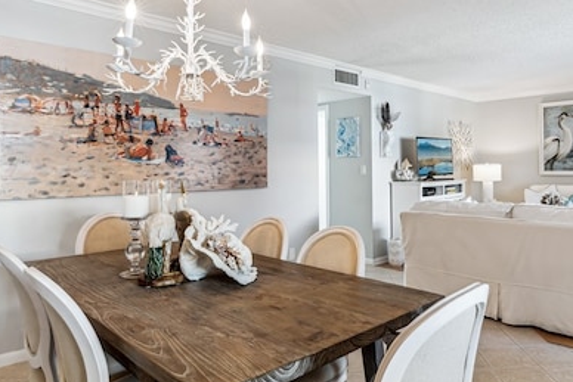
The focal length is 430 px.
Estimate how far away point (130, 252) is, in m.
1.866
